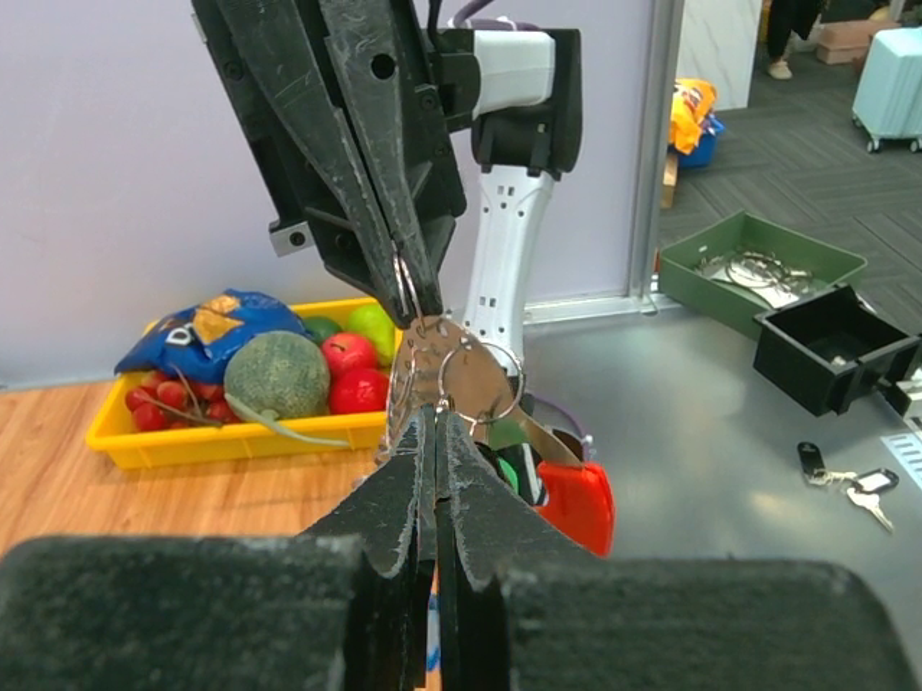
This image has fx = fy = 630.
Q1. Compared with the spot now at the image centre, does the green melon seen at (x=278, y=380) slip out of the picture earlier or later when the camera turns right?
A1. earlier

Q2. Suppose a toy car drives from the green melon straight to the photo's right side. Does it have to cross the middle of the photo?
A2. yes

